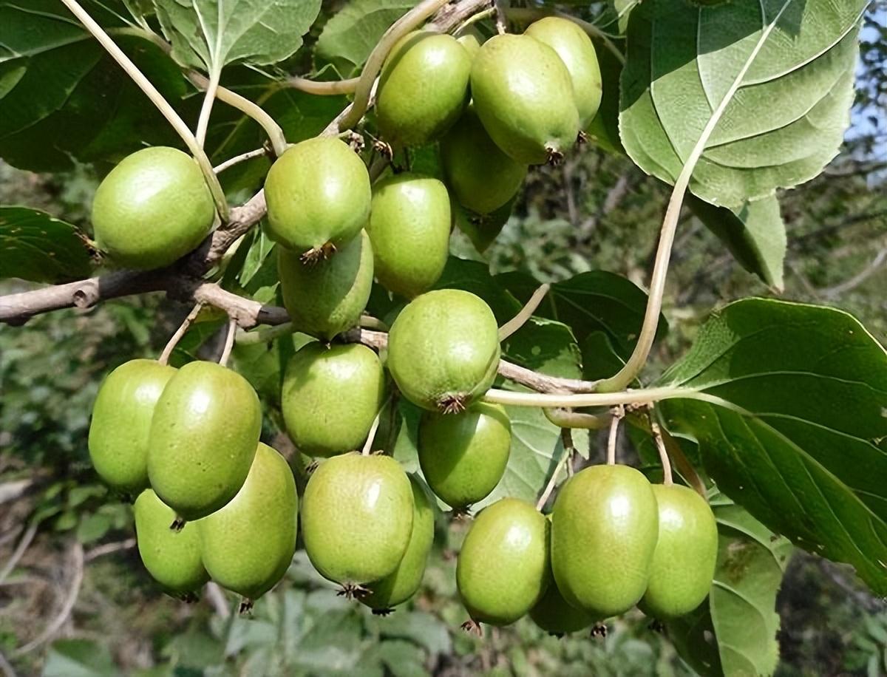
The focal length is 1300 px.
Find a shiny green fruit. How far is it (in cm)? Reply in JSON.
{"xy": [203, 438], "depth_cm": 21.0}
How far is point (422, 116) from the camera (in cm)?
23.3
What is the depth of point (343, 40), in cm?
29.2
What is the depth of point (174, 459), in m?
0.21
